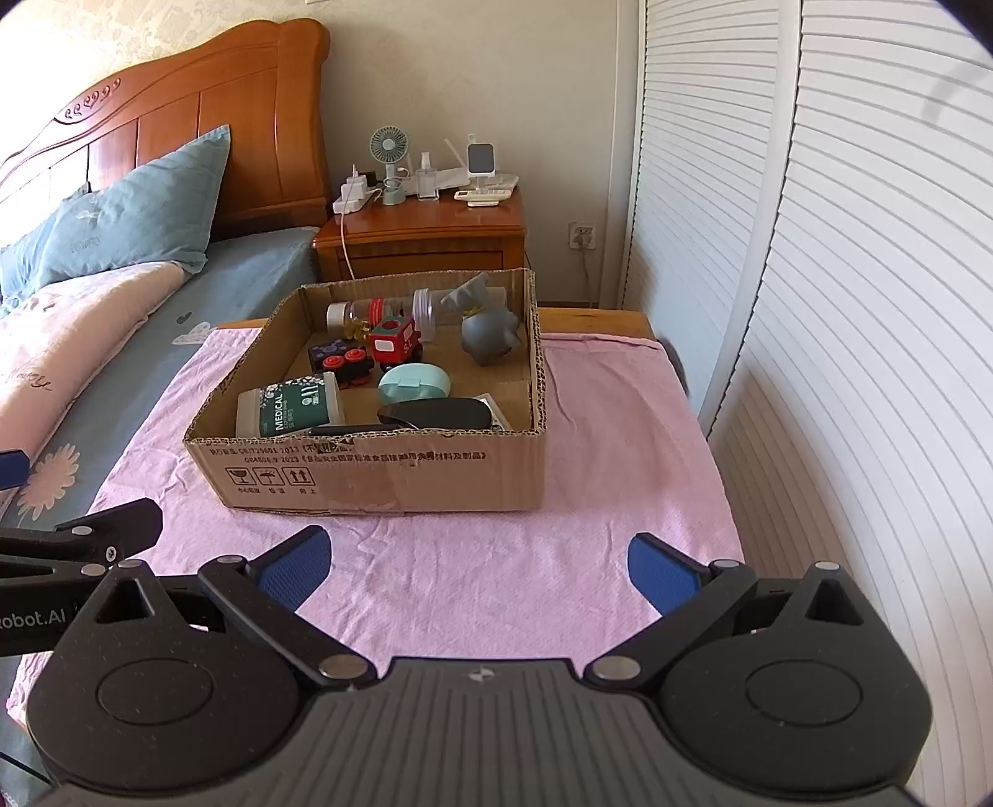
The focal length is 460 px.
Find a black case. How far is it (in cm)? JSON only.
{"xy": [441, 413], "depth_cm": 33.4}
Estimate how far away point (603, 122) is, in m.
1.042
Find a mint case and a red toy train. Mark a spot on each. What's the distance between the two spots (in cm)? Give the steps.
Mint case: at (413, 383), depth: about 36.1 cm
Red toy train: at (393, 340), depth: about 37.9 cm
Offset across the image: about 4.4 cm
Depth offset = 37.9 - 36.1 = 1.8 cm
Total distance = sqrt(offset across the image^2 + depth offset^2) = sqrt(4.4^2 + 1.8^2) = 4.8 cm
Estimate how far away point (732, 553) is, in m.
0.275
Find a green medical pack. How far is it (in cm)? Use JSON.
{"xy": [292, 407], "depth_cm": 32.2}
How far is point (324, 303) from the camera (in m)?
0.461
